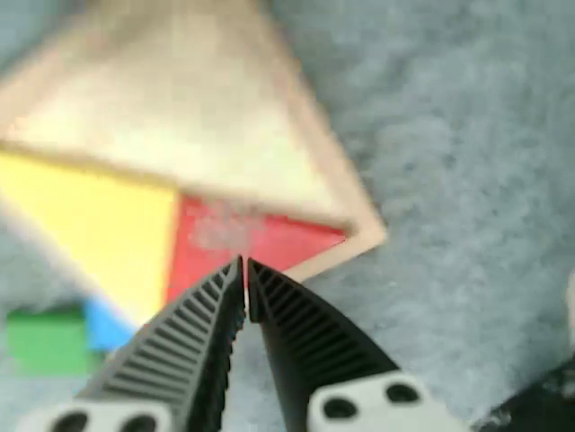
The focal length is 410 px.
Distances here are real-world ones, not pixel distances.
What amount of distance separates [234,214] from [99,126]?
60 millimetres

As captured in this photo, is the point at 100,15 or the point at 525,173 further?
the point at 525,173

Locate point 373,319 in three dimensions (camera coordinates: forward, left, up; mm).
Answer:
(205, -48, -54)

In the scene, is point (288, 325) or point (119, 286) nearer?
point (288, 325)

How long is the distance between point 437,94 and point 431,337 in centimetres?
12.9

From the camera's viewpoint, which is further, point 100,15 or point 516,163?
point 516,163

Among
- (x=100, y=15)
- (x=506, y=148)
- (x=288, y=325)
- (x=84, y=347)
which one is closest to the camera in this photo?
(x=288, y=325)

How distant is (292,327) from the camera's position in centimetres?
9.6

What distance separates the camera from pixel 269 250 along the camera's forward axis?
0.573 feet

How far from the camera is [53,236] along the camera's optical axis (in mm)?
167

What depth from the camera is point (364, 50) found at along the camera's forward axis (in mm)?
141

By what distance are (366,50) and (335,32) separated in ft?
0.04

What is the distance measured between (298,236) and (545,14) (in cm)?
11.6

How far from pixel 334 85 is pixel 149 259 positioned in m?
0.10

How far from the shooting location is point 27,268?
181 millimetres

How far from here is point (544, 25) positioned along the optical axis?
0.14 meters

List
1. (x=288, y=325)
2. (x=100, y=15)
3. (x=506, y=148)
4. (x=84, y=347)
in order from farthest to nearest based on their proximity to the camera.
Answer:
(x=84, y=347)
(x=506, y=148)
(x=100, y=15)
(x=288, y=325)

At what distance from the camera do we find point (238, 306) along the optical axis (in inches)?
4.51

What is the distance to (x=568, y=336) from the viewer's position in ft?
0.71

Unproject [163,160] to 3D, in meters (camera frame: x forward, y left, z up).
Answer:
(0.156, 0.043, 0.019)

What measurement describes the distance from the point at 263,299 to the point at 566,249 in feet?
0.52

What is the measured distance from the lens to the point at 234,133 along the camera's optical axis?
15.2cm

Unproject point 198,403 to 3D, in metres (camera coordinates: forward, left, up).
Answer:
(0.077, 0.015, -0.036)
